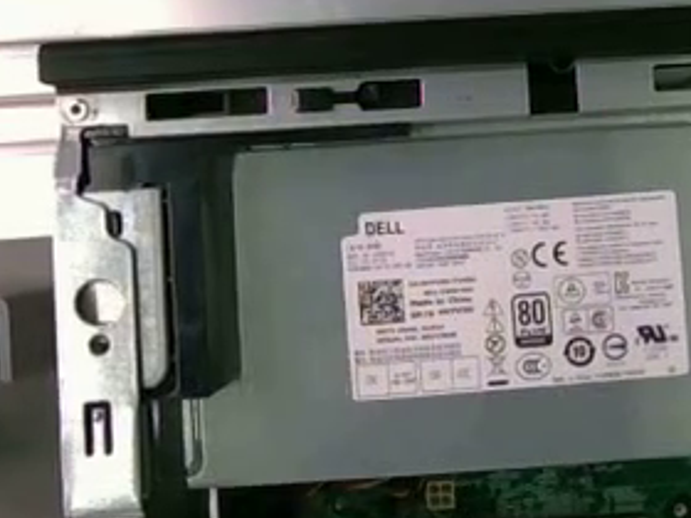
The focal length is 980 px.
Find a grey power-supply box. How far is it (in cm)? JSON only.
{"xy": [517, 297], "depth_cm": 22.2}
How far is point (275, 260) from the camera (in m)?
0.221
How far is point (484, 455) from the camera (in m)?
0.221
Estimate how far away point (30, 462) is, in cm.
36.9
